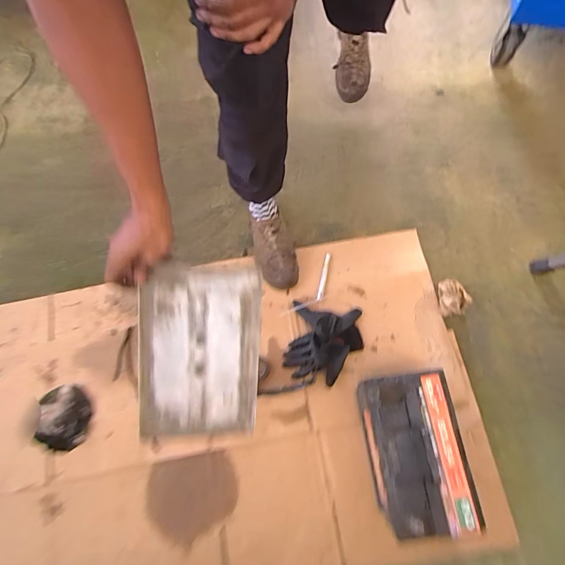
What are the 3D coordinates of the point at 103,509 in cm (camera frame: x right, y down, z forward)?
(-42.8, 54.1, 86.2)

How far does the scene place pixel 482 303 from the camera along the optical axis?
98.8 cm

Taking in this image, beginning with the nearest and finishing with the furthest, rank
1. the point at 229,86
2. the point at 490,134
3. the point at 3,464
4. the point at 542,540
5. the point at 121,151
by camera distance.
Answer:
the point at 121,151 < the point at 229,86 < the point at 542,540 < the point at 3,464 < the point at 490,134

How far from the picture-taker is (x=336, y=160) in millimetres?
1156

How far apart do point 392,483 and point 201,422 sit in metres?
0.411

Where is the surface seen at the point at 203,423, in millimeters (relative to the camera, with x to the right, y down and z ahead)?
(-134, 237, 610)

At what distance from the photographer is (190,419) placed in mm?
607

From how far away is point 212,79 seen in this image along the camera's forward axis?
1.845 ft

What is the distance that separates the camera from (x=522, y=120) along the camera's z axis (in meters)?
1.181

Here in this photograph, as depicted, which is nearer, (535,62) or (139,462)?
(139,462)

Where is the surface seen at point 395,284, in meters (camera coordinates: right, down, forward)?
(0.315, 0.006, 1.003)

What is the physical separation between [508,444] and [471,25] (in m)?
1.393

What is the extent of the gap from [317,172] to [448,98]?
20.86 inches

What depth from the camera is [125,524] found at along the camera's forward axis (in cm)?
84.6

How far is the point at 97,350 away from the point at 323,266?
2.178ft

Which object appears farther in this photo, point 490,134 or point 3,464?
point 490,134

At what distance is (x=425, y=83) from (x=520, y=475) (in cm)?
121.1

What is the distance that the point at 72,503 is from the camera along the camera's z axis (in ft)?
2.865

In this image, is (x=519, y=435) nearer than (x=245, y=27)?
No

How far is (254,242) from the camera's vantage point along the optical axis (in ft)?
3.393

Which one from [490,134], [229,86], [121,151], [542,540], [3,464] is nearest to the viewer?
[121,151]

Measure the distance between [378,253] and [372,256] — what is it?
19 mm

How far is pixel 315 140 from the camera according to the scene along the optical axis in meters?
1.169
